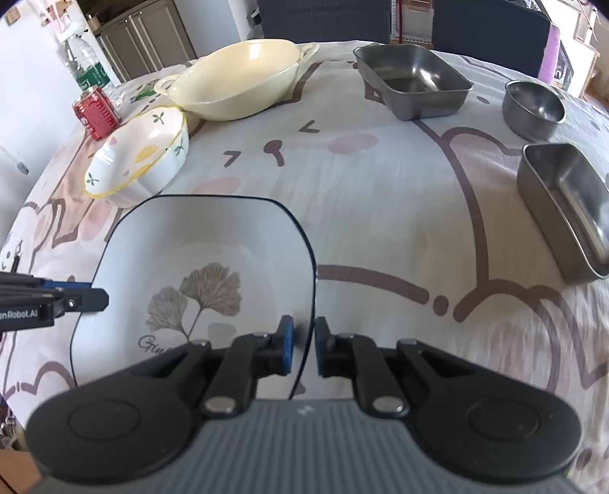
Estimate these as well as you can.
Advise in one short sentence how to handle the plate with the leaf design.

Grip it gently but securely by the rim and set it down softly so it doesn't chip.

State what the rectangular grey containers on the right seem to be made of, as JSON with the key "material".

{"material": "metal"}

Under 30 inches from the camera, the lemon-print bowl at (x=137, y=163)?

yes

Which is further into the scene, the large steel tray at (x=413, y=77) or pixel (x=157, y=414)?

large steel tray at (x=413, y=77)

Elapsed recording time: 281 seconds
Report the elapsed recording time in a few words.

281 seconds

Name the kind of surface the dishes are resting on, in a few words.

A table with a printed tablecloth

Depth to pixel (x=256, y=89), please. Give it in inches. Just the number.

10.3

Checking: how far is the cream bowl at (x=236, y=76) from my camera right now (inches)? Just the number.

14.2

